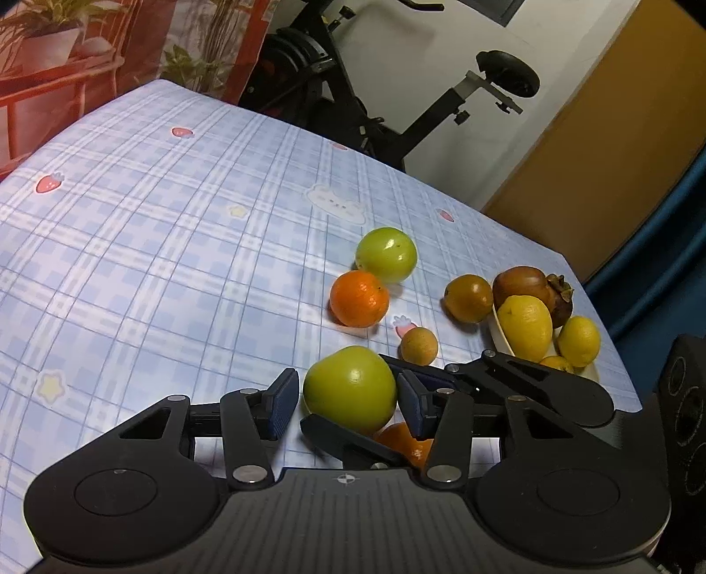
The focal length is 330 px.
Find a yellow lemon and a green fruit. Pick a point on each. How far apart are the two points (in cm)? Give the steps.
Yellow lemon: pixel (523, 315), depth ≈ 24.7 cm
Green fruit: pixel (386, 252), depth ≈ 23.5 cm
Offset in the image plane ≈ 12.8 cm
Depth offset = 24.7 - 23.5 = 1.2 cm
Straight-line distance = √(offset in the image plane² + depth offset²) = √(12.8² + 1.2²) = 12.9 cm
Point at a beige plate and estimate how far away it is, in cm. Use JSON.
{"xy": [498, 337], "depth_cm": 25.8}
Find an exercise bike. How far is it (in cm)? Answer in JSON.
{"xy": [300, 58], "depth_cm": 87.8}
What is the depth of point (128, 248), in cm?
17.8
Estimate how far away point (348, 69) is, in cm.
110.9
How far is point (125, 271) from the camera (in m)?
0.167
